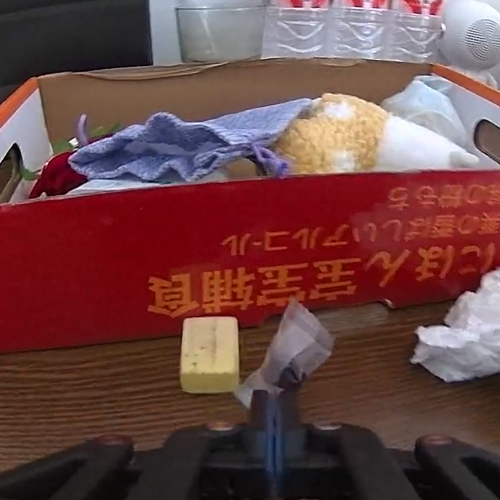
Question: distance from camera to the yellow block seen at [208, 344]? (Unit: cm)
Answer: 19.0 cm.

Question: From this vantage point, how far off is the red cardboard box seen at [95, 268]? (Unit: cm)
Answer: 17.9 cm.

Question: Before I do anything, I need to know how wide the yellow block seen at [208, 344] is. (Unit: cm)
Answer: 2.2 cm.

